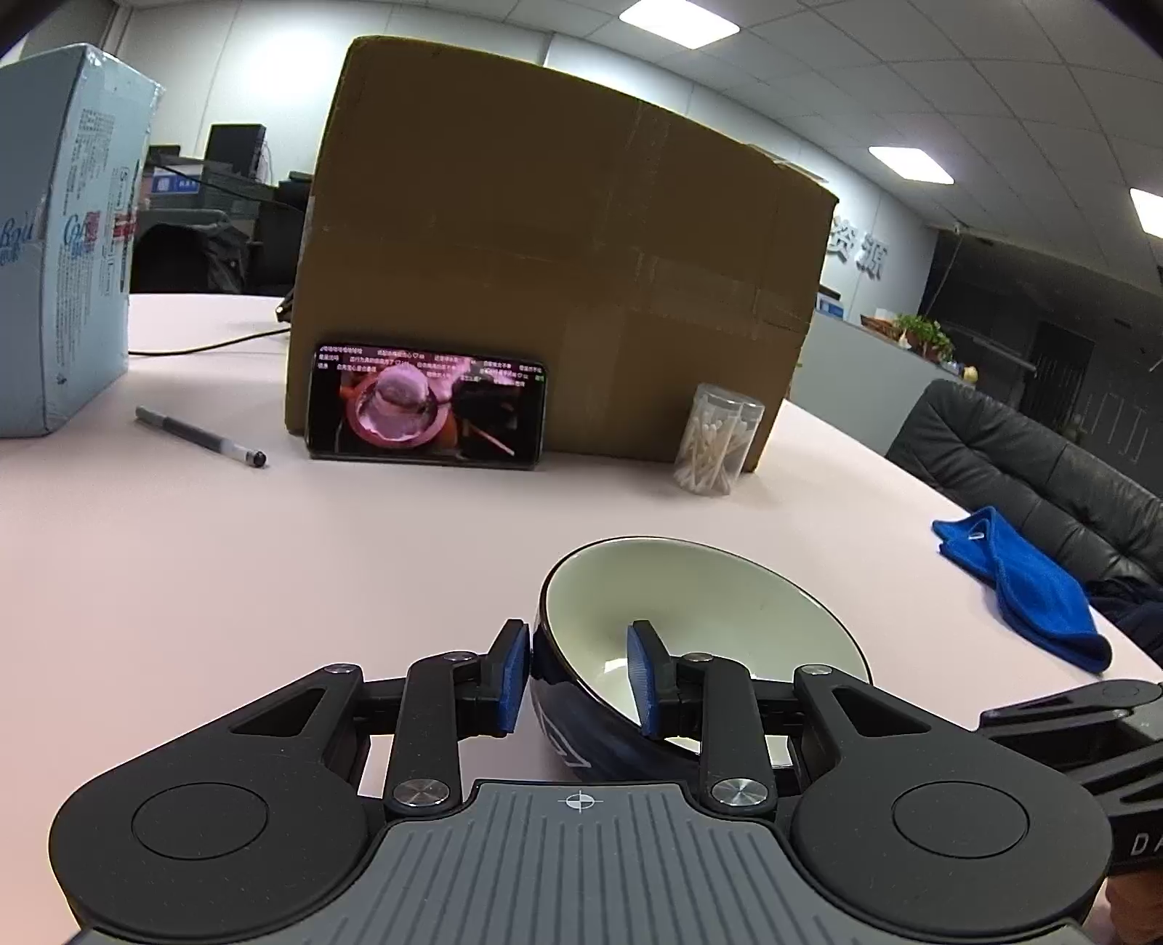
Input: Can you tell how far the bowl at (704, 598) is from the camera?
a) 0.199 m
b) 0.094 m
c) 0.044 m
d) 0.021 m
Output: a
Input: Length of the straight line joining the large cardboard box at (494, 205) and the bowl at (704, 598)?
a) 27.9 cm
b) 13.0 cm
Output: a
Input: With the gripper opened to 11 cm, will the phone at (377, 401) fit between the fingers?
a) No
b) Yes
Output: b
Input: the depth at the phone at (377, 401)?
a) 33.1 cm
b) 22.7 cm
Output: a
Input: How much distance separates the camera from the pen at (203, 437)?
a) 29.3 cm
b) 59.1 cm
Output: a
